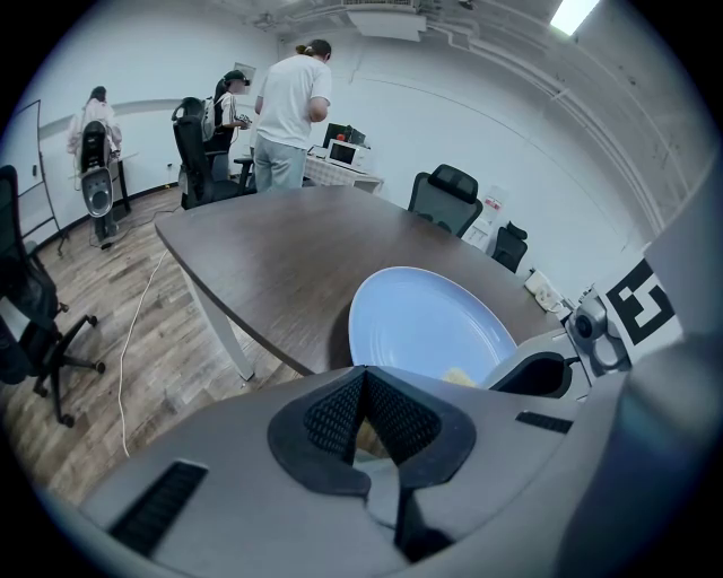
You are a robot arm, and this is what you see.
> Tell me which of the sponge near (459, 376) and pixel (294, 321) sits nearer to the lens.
The sponge near (459, 376).
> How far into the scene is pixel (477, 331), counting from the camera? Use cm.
23.8 centimeters.
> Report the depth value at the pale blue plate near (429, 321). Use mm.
231 millimeters.
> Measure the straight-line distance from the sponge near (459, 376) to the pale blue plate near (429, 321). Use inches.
4.0 inches.
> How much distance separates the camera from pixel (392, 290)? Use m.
0.237 meters.
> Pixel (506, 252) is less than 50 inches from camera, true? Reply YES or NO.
NO.
